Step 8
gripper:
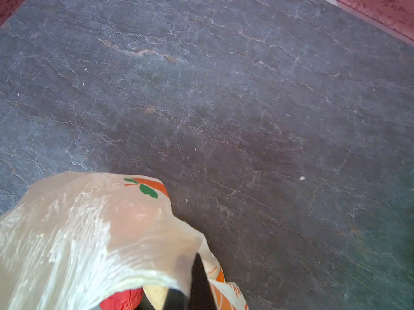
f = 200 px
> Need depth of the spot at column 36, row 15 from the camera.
I'd estimate 0.399 meters.
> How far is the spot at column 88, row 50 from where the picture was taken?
Roughly 0.380 meters from the viewpoint.
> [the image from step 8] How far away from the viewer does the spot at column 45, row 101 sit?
0.362 meters or so.
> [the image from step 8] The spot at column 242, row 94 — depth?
0.359 meters, roughly.
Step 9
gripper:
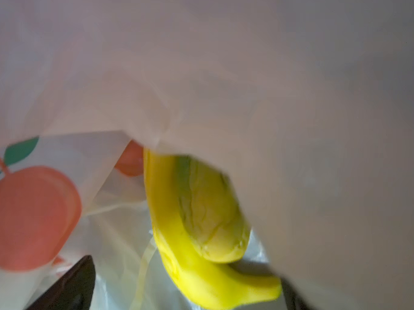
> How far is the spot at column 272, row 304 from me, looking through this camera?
I'd estimate 0.153 meters.
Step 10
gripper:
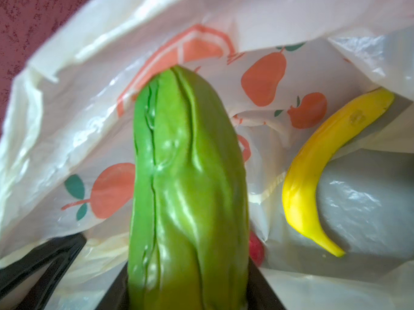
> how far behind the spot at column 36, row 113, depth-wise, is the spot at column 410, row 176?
Approximately 0.150 meters.
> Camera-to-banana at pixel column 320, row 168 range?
It's roughly 0.208 meters from the lens.
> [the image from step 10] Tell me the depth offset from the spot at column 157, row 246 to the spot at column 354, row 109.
The spot at column 354, row 109 is 0.150 meters farther back.
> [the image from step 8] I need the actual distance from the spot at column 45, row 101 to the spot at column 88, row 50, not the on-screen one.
That's roughly 0.125 meters.
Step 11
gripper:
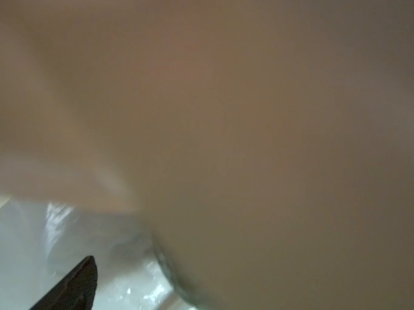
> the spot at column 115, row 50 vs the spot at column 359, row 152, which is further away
The spot at column 359, row 152.
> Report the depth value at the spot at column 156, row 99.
0.113 meters, roughly.
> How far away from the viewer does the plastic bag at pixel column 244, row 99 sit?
That's 0.121 meters.
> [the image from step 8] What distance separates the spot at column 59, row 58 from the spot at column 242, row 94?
0.369 meters
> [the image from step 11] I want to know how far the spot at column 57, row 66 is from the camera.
Looks like 0.103 meters.
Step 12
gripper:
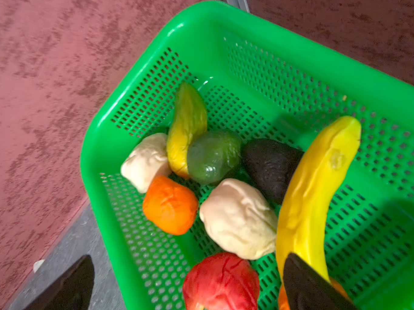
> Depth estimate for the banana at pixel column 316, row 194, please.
The depth is 0.157 meters.
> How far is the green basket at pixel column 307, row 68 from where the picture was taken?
0.178 meters.
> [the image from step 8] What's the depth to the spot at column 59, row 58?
0.378 meters.
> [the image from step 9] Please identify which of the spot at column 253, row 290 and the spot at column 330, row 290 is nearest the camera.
It looks like the spot at column 330, row 290 is nearer.
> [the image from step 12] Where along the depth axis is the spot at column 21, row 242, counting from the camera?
Maybe 0.362 meters.
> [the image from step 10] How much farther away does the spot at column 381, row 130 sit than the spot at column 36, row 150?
Just about 0.155 meters.
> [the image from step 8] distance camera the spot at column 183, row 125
The depth is 0.350 meters.
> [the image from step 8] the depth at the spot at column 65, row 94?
It's 0.363 meters away.
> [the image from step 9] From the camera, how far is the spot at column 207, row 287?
Maybe 0.126 meters.
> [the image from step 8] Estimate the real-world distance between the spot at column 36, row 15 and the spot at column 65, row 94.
Estimated: 0.206 meters.
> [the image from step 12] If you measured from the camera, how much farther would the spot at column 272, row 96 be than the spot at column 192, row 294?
Around 0.067 meters, I think.
